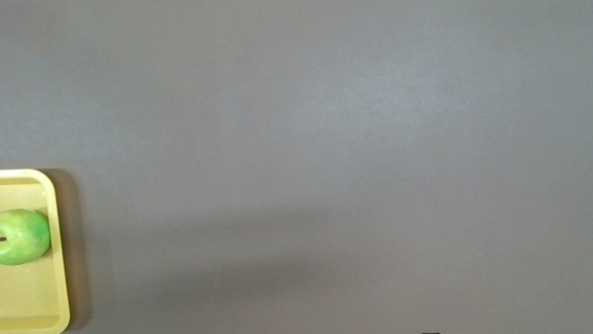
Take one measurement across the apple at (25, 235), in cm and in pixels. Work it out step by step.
True size ≈ 7.7 cm
Edges: (25, 210), (25, 262)
Size in pixels = 262 - 210 = 52 px
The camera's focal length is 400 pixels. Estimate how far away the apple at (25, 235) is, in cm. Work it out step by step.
Distance = focal length × true size / size in pixels = 400 × 7.7 / 52 = 59.2 cm
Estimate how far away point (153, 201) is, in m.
0.623
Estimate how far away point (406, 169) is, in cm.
61.8
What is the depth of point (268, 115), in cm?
60.7
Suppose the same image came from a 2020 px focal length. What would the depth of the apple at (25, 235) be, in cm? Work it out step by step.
Distance = focal length × true size / size in pixels = 2020 × 7.7 / 52 = 299.1 cm
